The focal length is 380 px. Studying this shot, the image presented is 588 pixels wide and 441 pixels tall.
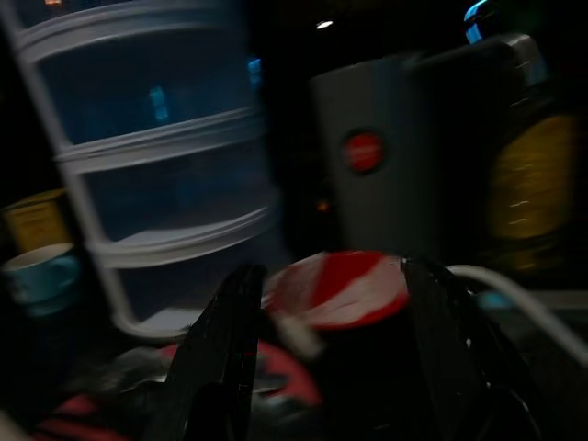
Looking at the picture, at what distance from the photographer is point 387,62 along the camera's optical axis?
343 millimetres

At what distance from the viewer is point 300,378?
11.19 inches

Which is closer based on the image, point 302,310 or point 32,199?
point 302,310

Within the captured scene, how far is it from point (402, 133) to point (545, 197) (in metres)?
0.18

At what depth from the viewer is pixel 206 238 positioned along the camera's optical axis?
36.9cm

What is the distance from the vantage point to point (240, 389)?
0.07 meters

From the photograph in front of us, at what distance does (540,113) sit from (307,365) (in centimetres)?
33.2

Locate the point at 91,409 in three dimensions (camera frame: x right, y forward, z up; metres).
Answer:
(-0.161, 0.290, -0.151)

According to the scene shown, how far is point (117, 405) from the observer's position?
28.6cm

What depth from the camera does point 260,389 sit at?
28.5cm

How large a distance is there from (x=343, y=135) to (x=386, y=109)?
0.164ft

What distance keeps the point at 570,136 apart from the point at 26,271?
0.65 m

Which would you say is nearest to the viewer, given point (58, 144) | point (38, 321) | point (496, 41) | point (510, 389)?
point (510, 389)

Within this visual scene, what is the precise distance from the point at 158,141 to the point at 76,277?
0.28 m

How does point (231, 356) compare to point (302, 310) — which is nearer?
point (231, 356)

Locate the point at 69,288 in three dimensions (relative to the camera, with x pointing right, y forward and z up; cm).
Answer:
(-31.0, 50.4, -9.7)

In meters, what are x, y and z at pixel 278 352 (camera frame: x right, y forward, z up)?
(-0.015, 0.319, -0.115)

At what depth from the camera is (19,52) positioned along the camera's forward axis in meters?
0.34

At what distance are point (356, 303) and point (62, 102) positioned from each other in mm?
345

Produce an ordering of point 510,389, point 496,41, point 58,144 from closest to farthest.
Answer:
point 510,389 < point 496,41 < point 58,144

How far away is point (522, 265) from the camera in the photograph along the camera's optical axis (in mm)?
420

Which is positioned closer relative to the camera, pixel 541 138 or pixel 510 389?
pixel 510 389

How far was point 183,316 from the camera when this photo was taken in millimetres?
414
